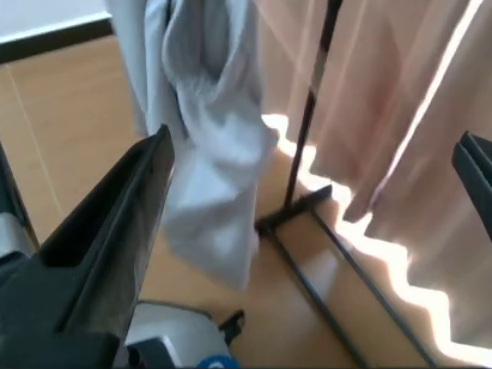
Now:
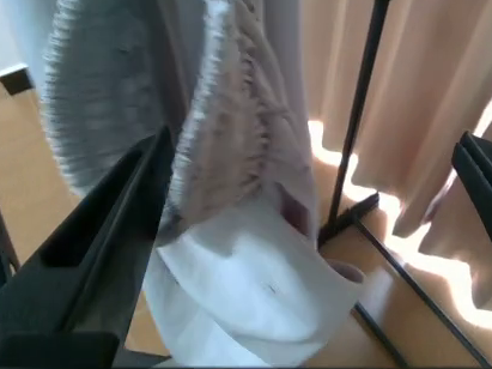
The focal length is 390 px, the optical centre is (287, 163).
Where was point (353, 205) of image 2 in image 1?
[309, 194]
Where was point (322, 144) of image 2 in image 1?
[286, 136]
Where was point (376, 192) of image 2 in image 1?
[330, 182]
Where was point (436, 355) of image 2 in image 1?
[369, 327]
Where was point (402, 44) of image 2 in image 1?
[356, 49]
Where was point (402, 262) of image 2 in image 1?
[349, 247]
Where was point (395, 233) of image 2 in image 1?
[345, 219]
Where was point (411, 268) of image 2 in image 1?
[356, 252]
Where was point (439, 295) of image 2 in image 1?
[378, 276]
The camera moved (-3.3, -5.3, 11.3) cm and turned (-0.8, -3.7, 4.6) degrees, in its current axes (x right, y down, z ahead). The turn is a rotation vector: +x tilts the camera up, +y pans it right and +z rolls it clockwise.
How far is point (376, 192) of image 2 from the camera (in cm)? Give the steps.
Match in image 1: (330, 182)
Lens distortion: small
Corrected for the turn = (330, 182) rotated by (0.8, 3.7, -4.6) degrees = (357, 172)
Shift in y = 172 - 192 = -20 px
Pixels from centre = 172 - 163 = 9 px
Depth = (focal length * move down - pixels from centre * move ahead) / shift = (390 * (-5.3) - 9 * 11.3) / (-20) = (-2067 - 101.7) / (-20) = -2168.7 / (-20) = 108.4 cm
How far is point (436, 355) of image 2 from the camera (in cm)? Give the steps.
Match in image 1: (369, 327)
Lens distortion: small
Corrected for the turn = (369, 327) rotated by (0.8, 3.7, -4.6) degrees = (408, 315)
Shift in y = 315 - 355 = -40 px
Pixels from centre = 315 - 163 = 152 px
Depth = (focal length * move down - pixels from centre * move ahead) / shift = (390 * (-5.3) - 152 * 11.3) / (-40) = (-2067 - 1717.6) / (-40) = -3784.6 / (-40) = 94.6 cm
